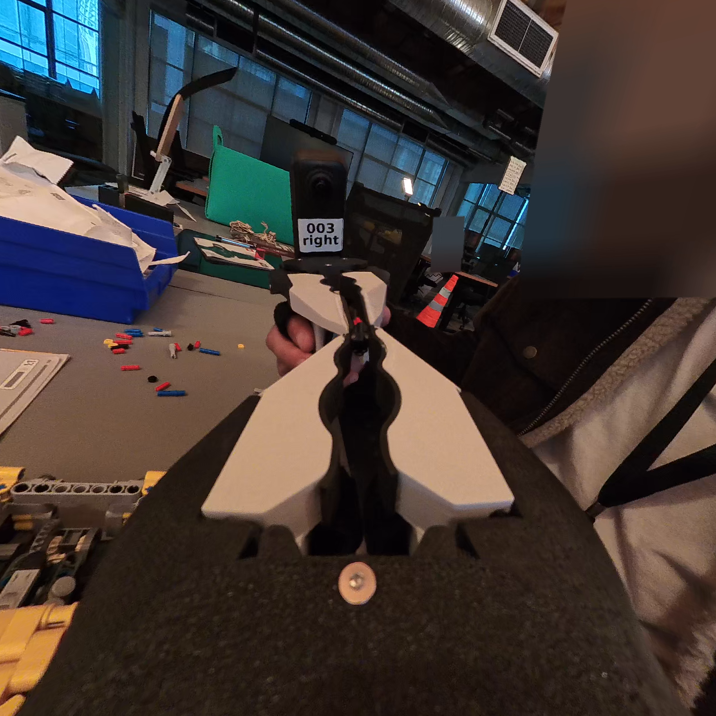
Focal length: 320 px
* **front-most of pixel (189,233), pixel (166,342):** pixel (166,342)
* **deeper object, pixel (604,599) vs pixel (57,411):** pixel (57,411)
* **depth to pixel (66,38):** 462.2 cm
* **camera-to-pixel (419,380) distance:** 10.0 cm
